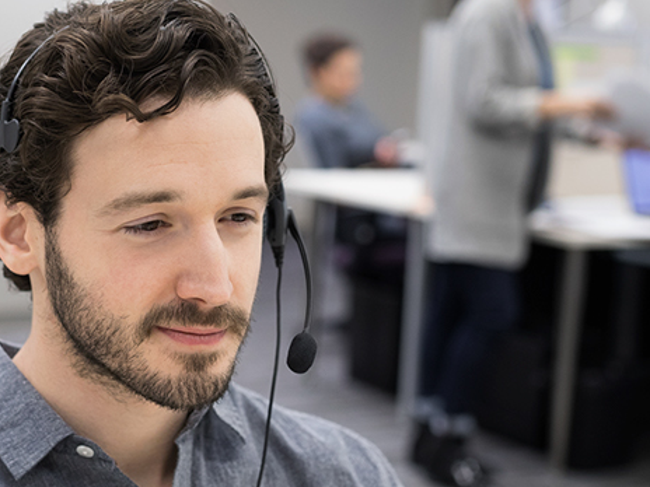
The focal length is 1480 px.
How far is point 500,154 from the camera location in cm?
387

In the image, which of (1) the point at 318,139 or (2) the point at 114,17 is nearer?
(2) the point at 114,17

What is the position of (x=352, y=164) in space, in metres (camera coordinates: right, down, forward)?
(0.10, -0.30, 5.68)

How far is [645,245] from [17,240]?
11.0 ft

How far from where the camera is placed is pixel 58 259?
945 millimetres

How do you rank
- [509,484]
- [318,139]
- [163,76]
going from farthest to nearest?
1. [318,139]
2. [509,484]
3. [163,76]

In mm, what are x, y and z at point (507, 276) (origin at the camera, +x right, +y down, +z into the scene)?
(478, 88, 3989)

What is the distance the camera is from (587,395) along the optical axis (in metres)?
4.14

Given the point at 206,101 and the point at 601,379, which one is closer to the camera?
the point at 206,101

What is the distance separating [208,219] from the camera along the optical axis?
3.02 feet

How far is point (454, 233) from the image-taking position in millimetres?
3884

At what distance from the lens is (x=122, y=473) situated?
94 centimetres

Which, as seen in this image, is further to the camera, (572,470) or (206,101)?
(572,470)

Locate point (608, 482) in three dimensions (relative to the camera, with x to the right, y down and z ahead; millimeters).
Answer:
(760, 646, 4084)

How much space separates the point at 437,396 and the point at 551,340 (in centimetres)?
39

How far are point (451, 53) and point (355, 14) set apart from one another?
4565 millimetres

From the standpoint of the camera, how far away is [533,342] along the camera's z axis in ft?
14.0

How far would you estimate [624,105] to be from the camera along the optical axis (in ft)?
13.3

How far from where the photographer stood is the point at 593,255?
447 cm

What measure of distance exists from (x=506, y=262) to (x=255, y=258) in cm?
297

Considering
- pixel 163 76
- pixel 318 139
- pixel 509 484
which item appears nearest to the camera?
pixel 163 76

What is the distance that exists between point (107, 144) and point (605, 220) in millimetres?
3583

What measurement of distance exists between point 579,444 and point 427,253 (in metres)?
0.67
